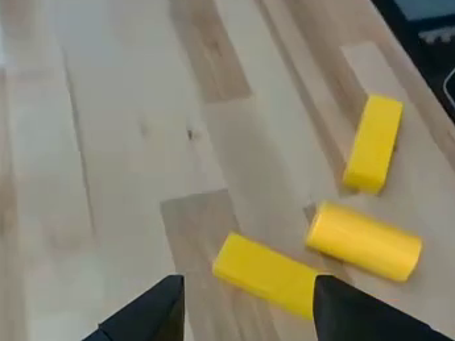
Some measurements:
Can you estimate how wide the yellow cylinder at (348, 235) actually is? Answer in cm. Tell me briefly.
I'd say 2.7 cm.

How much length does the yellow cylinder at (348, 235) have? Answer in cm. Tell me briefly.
Roughly 6.1 cm.

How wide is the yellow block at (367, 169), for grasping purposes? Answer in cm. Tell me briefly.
It measures about 2.5 cm.

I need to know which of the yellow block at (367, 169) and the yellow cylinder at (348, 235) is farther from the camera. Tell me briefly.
The yellow block is deeper.

